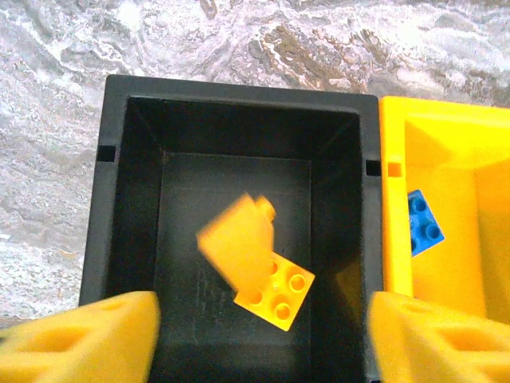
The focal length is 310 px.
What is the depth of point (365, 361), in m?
0.123
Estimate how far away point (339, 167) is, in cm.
16.1
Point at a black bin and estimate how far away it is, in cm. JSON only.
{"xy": [186, 145], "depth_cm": 18.9}
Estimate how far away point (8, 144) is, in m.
0.196
